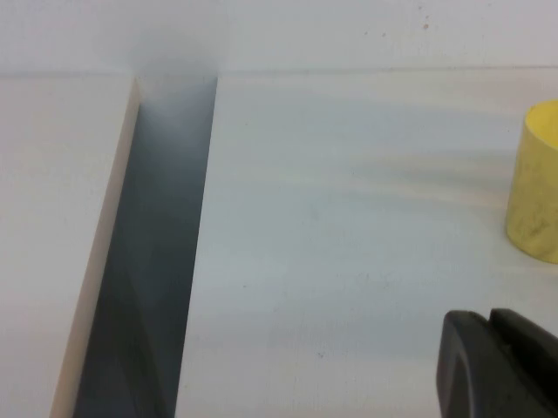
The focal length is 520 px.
1. What's the distance from my viewpoint to the yellow cup located at (536, 186), in millimeters?
313 millimeters
2. What's the distance from my viewpoint to point (174, 123), in millimeters?
593 millimeters
3. What's the distance from my viewpoint to point (239, 302), in millimeters?
319 millimeters
4. What's the distance from my viewpoint to point (390, 324), in millimeters?
307 millimeters
5. What's the distance from my viewpoint to point (366, 211), in millimeters?
386 millimeters
6. What's the distance from my viewpoint to point (35, 256), in millimeters?
355 millimeters
7. farther from camera: point (457, 162) or point (488, 262)?
point (457, 162)
